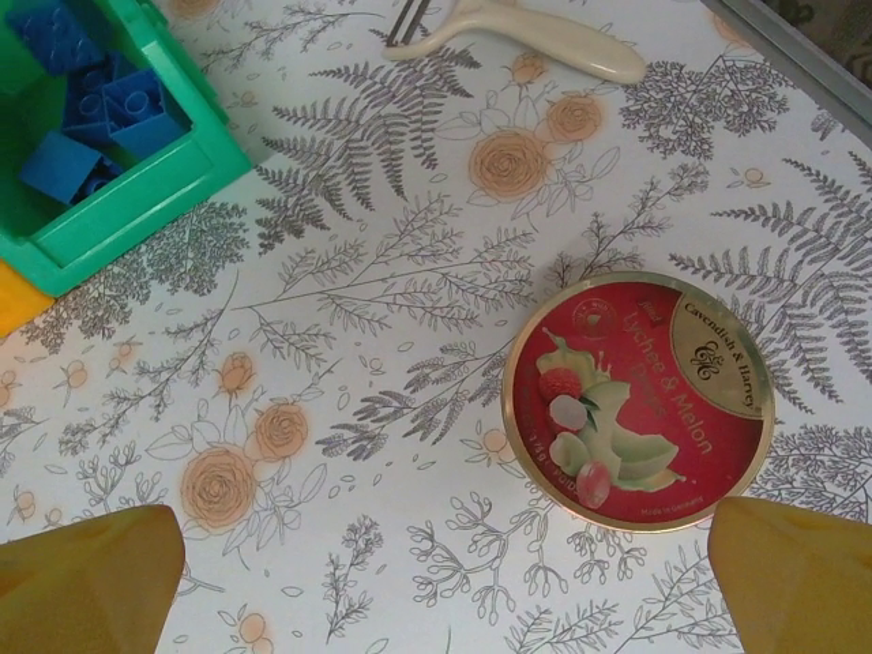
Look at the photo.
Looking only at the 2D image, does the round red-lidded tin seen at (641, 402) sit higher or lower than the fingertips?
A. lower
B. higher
B
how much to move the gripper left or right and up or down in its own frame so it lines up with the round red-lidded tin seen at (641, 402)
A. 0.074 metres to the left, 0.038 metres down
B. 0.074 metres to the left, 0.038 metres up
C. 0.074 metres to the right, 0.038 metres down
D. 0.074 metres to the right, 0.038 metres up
C
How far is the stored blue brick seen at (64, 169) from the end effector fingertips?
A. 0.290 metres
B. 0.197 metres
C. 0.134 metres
A
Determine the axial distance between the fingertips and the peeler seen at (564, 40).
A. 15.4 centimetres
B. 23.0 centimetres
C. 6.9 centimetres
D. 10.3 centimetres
B
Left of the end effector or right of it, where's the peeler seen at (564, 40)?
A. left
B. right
B
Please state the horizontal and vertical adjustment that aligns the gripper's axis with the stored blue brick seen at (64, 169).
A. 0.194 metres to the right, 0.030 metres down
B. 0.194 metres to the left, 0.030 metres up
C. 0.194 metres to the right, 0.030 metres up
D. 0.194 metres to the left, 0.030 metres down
B
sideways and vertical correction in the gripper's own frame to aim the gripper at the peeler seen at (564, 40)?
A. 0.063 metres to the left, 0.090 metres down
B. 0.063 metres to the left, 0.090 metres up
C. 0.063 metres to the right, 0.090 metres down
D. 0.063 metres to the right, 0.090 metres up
D
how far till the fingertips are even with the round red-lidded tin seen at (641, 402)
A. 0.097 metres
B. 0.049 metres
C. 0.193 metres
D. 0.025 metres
A
